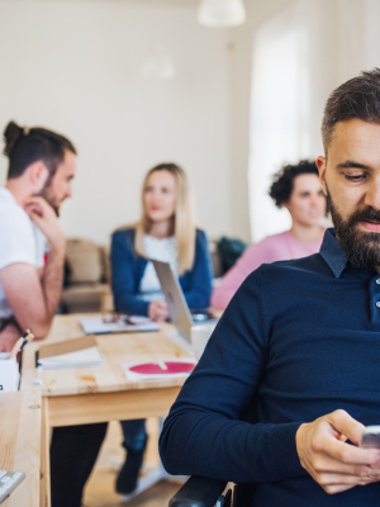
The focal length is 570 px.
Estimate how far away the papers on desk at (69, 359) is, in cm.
170.7
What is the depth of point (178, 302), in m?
2.00
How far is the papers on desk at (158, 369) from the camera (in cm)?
165.9
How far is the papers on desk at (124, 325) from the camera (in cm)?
233.6
